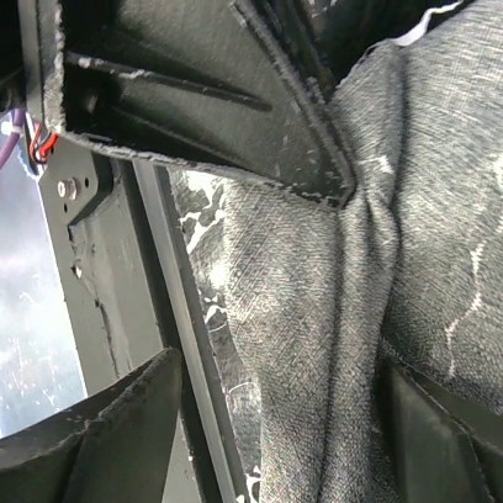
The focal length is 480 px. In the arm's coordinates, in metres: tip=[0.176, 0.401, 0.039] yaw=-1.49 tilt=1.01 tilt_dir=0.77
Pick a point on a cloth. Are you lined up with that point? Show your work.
Cloth: at (499, 245)
Where the gripper would land if it went straight down: (275, 364)
Offset right in the picture ≈ 0.056 m
Offset up in the picture ≈ 0.037 m
Picture right, in the arm's axes = (cos(yaw), sin(yaw)) = (cos(-1.49), sin(-1.49)) = (0.081, -0.997)
Picture up, in the arm's axes = (-sin(yaw), cos(yaw)) = (0.997, 0.081)
Move = offset right * picture right + offset up * picture up = 0.056 * (0.081, -0.997) + 0.037 * (0.997, 0.081) = (0.041, -0.053) m
New position = tip + move = (0.176, 0.401) + (0.041, -0.053) = (0.217, 0.348) m
Length of the move = sqrt(0.041^2 + (-0.053)^2) = 0.067 m
Lined up (within 0.02 m)? 0.067 >= 0.02, so no
